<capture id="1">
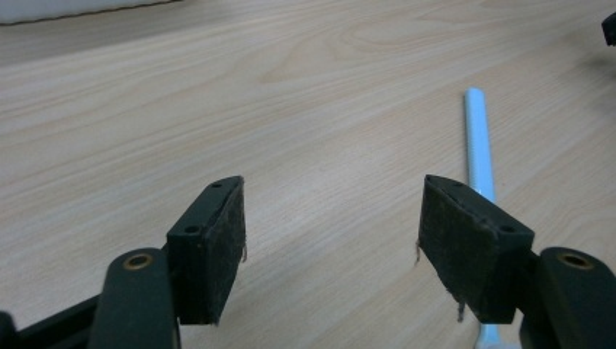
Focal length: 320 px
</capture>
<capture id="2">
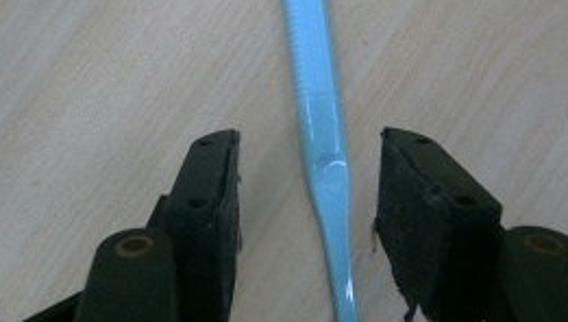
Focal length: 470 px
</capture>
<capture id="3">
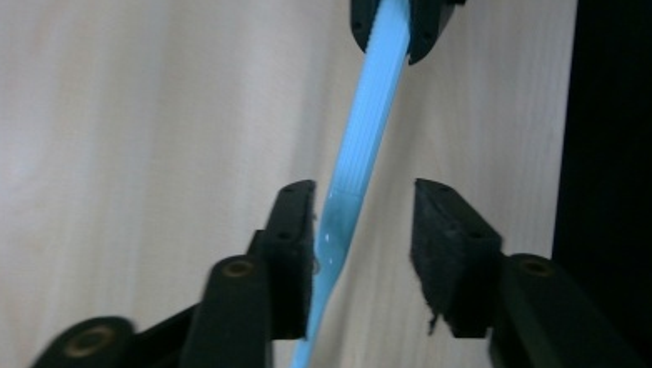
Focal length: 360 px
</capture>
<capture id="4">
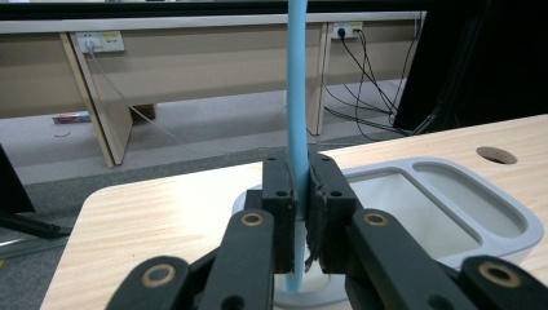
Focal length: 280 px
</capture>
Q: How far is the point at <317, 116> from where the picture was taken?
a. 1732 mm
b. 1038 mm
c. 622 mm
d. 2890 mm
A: a
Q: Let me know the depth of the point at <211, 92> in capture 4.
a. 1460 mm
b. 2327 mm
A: a
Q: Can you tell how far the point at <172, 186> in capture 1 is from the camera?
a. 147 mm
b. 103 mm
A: a
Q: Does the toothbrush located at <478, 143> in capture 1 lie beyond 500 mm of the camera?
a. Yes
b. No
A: b
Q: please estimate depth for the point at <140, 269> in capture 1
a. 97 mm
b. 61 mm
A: b
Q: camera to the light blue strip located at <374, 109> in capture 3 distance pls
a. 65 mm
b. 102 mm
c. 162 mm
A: b
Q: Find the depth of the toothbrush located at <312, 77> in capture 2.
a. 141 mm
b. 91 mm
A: a
